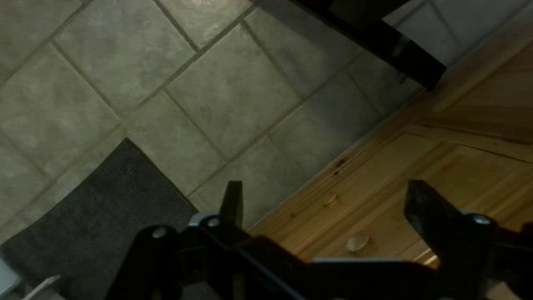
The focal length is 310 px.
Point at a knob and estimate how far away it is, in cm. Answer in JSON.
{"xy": [357, 241], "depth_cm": 52.5}
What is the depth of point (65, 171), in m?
1.016
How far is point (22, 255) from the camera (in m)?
1.049
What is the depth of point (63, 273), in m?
1.060
